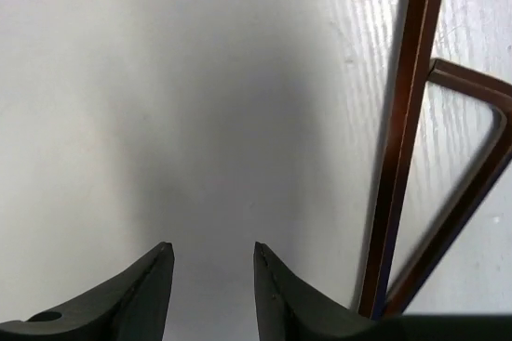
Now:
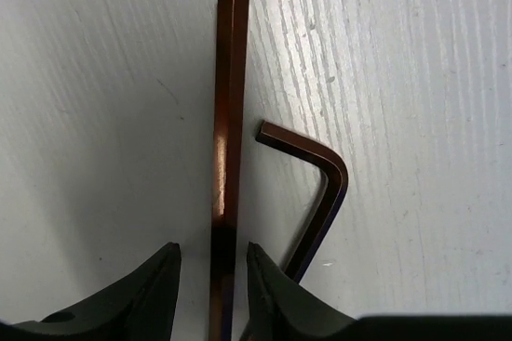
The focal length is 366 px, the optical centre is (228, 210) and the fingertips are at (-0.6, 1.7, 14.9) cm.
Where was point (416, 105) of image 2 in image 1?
out of view
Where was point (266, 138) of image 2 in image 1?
[440, 78]
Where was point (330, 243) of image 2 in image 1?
[500, 196]
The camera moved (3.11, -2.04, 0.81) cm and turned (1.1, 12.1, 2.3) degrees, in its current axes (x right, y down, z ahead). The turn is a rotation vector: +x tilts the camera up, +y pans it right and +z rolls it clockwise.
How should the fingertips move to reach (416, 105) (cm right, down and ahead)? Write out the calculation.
Same point in image 1: out of view, so can't triangulate
Depth by eye ~ 13.1 cm
Right of the camera = (x - centre x) * depth / focal length = (416 - 228) * 13.1 / 366 = 6.7 cm
Down from the camera = (y - centre y) * depth / focal length = (105 - 210) * 13.1 / 366 = -3.8 cm
Offset = (right, down, depth) - fingertips = (6.7, -3.8, 13.1) - (-0.6, 1.7, 14.9) = (7.3, -5.5, -1.8) cm
Between the fingers? no
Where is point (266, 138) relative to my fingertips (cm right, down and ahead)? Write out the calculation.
Same point in image 1: (440, 78)
Lens distortion: small
Without the rotation = (440, 78) rotated by (-1.1, -12.1, -2.3) degrees = (341, 91)
Shift in x = 341 - 266 = 75 px
Pixels from centre = 341 - 228 = 113 px
Depth = (focal length * move right - pixels from centre * move ahead) / shift = (366 * 3.11 - 113 * 0.81) / 75 = (1138.26 - 91.53) / 75 = 1046.73 / 75 = 14.0 cm
Right of the camera = (x - centre x) * depth / focal length = (266 - 228) * 14.0 / 366 = 1.5 cm
Down from the camera = (y - centre y) * depth / focal length = (138 - 210) * 14.0 / 366 = -2.8 cm
Offset = (right, down, depth) - fingertips = (1.5, -2.8, 14.0) - (-0.6, 1.7, 14.9) = (2.1, -4.5, -0.9) cm
Between the fingers? no
